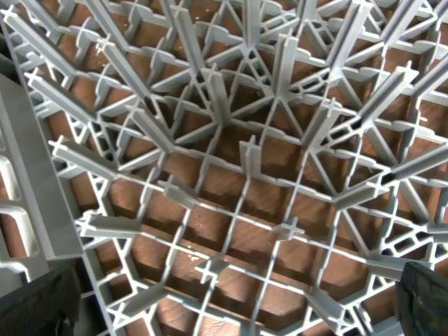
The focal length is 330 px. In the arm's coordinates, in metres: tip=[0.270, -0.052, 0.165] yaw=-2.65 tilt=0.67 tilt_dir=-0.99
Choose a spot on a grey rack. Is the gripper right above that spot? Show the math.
Grey rack: pixel (216, 146)
Going straight down, the gripper lands at: (247, 269)
Gap right in the picture ≈ -0.027 m
Gap up in the picture ≈ 0.102 m
Picture right, in the arm's axes = (cos(yaw), sin(yaw)) = (cos(-2.65), sin(-2.65)) = (-0.882, -0.472)
Picture up, in the arm's axes = (-sin(yaw), cos(yaw)) = (0.472, -0.882)
Move = gap right × picture right + gap up × picture up = -0.027 × (-0.882, -0.472) + 0.102 × (0.472, -0.882) = (0.072, -0.077) m
Goal = tip + move = (0.270, -0.052) + (0.072, -0.077) = (0.342, -0.129) m
Length of the move = √(0.072² + (-0.077)²) = 0.105 m
Lined up (within 0.02 m)? 0.105 ≥ 0.02, so no
